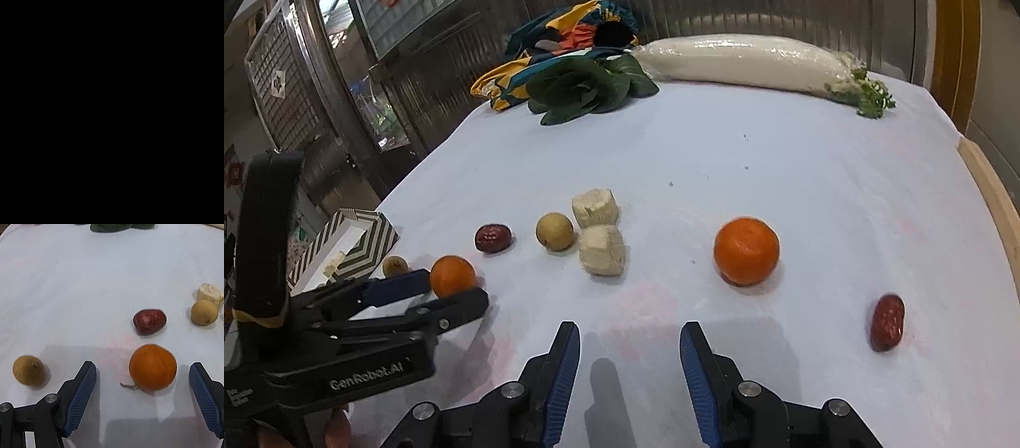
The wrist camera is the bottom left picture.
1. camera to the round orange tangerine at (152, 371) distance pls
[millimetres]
99
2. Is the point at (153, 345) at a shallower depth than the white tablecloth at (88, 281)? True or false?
true
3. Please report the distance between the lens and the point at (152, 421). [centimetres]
10.7
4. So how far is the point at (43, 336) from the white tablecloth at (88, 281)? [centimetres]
8.0
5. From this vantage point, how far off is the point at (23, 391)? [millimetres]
122
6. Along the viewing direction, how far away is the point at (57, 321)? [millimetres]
158
